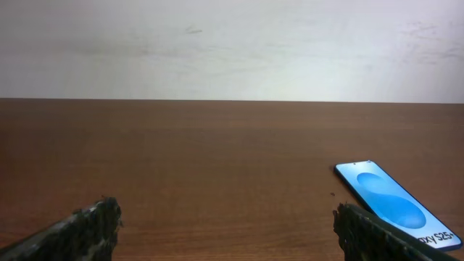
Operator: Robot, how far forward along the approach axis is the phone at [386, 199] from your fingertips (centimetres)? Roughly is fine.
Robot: 18 centimetres
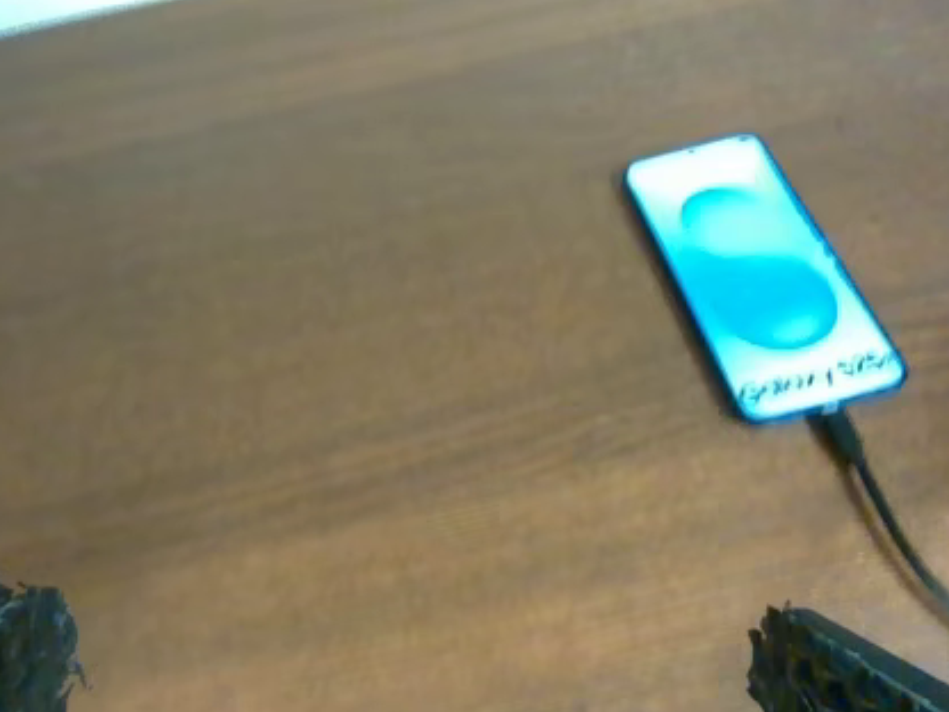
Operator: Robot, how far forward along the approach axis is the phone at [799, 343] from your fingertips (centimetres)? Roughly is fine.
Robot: 24 centimetres
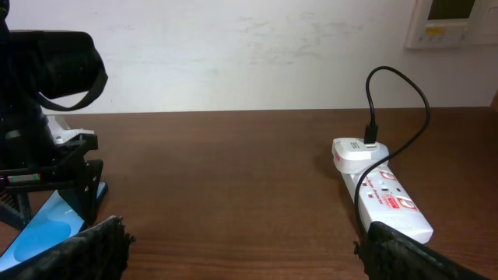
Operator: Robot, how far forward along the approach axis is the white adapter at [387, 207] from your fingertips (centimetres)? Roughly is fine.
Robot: 16 centimetres
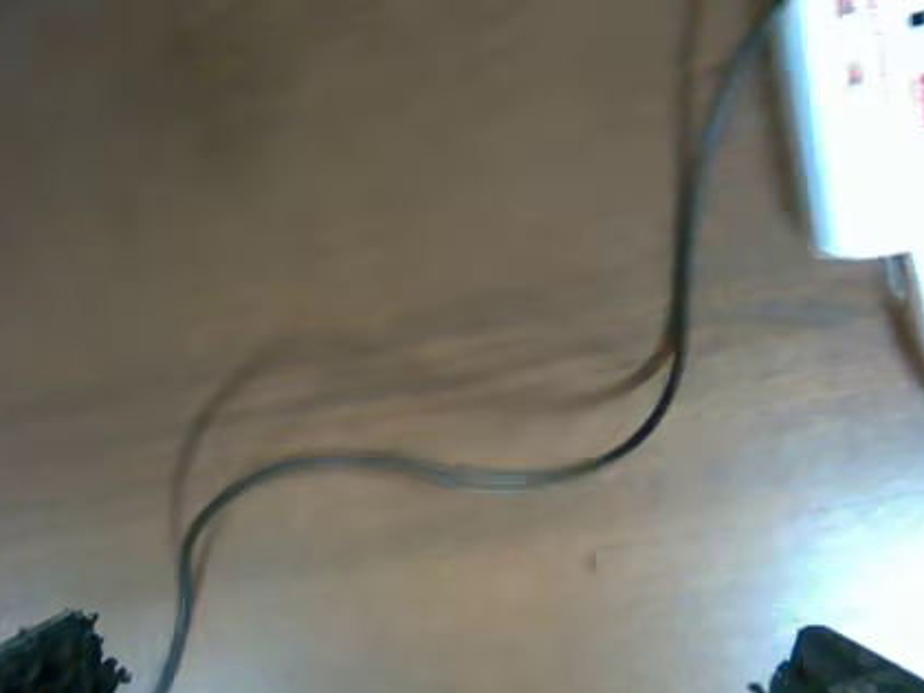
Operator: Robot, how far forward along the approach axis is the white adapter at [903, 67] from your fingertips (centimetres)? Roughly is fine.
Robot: 19 centimetres
